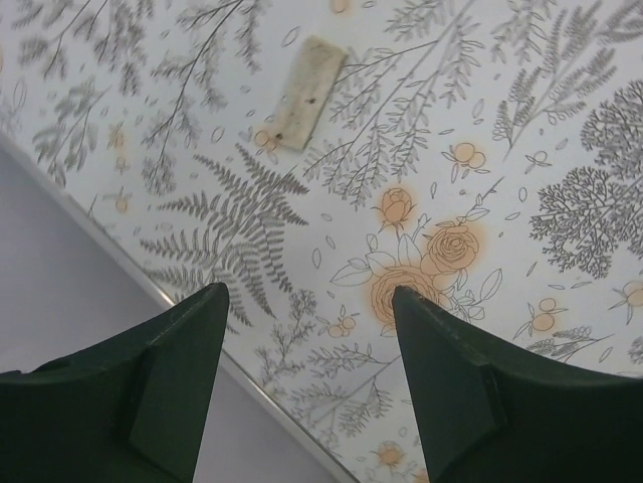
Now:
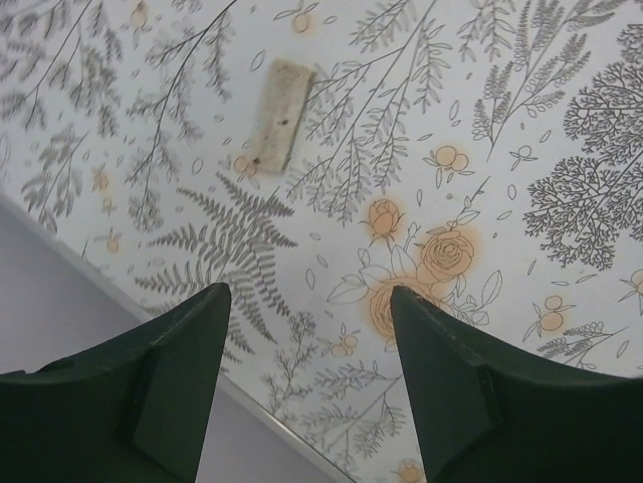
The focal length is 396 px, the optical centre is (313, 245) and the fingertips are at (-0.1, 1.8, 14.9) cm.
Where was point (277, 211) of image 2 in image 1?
[292, 189]
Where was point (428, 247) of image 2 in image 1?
[435, 239]
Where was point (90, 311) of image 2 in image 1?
[91, 269]
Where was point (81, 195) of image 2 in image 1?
[95, 151]
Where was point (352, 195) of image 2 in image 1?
[368, 181]
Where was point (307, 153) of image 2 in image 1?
[329, 134]
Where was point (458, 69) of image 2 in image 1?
[487, 69]
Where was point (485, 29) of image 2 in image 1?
[519, 32]
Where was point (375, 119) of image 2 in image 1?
[400, 109]
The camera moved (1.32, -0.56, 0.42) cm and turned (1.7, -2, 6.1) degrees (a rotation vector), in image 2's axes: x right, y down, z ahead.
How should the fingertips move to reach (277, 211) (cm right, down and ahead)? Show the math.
Same point in image 1: (292, 189)
Lens distortion: small
With the camera's turn undone = (292, 189) rotated by (-1.7, 2, -6.1) degrees = (301, 203)
Parallax in x = 301 − 277 = 24 px
Pixels from centre = 301 − 313 = -12 px
Depth = (focal length × move right − pixels from centre × move ahead) ÷ parallax = (396 × 1.32 − (-12) × 0.42) ÷ 24 = (522.72 − (-5.04)) ÷ 24 = 527.76 ÷ 24 = 22.0 cm
Right of the camera = (x − centre x) × depth ÷ focal length = (277 − 313) × 22.0 ÷ 396 = -2.0 cm
Down from the camera = (y − centre y) × depth ÷ focal length = (211 − 245) × 22.0 ÷ 396 = -1.9 cm
Offset = (right, down, depth) − fingertips = (-2.0, -1.9, 22.0) − (-0.1, 1.8, 14.9) = (-1.9, -3.7, 7.1) cm
If I closed now, would that point be between the fingertips? no
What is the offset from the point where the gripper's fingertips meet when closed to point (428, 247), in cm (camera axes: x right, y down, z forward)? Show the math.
Same point in image 1: (435, 239)
Lens distortion: small
With the camera's turn undone = (435, 239) rotated by (-1.7, 2, -6.1) degrees = (449, 237)
Parallax in x = 449 − 428 = 21 px
Pixels from centre = 449 − 313 = 136 px
Depth = (focal length × move right − pixels from centre × move ahead) ÷ parallax = (396 × 1.32 − 136 × 0.42) ÷ 21 = (522.72 − 57.12) ÷ 21 = 465.6 ÷ 21 = 22.2 cm
Right of the camera = (x − centre x) × depth ÷ focal length = (428 − 313) × 22.2 ÷ 396 = 6.4 cm
Down from the camera = (y − centre y) × depth ÷ focal length = (247 − 245) × 22.2 ÷ 396 = 0.1 cm
Offset = (right, down, depth) − fingertips = (6.4, 0.1, 22.2) − (-0.1, 1.8, 14.9) = (6.5, -1.7, 7.3) cm
If I closed now, would that point be between the fingertips? no
